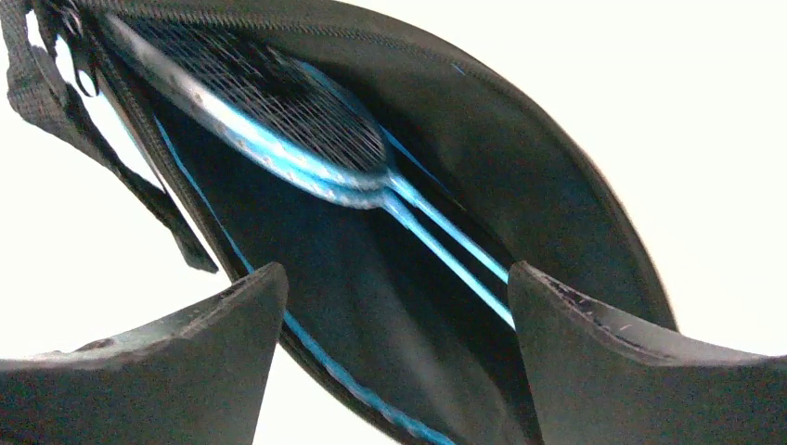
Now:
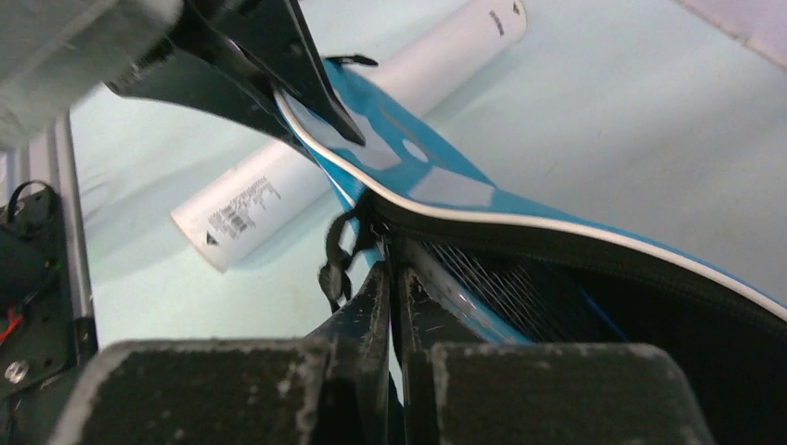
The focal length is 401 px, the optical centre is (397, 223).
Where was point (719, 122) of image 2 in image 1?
out of view
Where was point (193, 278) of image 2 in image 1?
out of view
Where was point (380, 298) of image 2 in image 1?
on the gripper
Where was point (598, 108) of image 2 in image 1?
out of view
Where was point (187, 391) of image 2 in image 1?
on the gripper
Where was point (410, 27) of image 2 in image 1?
out of view
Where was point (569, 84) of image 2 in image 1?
out of view
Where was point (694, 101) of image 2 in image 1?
out of view
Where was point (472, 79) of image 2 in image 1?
out of view
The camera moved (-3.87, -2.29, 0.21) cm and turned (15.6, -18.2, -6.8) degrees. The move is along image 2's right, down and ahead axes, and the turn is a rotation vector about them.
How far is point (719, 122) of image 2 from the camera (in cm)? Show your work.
In image 1: out of view, so can't triangulate
Estimated depth ≈ 38.9 cm
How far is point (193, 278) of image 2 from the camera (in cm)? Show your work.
In image 1: out of view, so can't triangulate
Estimated depth ≈ 35.0 cm
